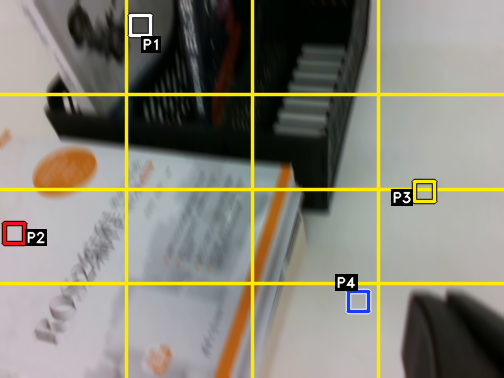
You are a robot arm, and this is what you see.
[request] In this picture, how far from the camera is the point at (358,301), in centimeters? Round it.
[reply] Approximately 37 cm
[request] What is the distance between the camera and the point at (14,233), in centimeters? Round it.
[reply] Approximately 36 cm
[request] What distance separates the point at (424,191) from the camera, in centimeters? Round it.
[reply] Approximately 43 cm
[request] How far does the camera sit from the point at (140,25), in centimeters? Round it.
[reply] Approximately 49 cm
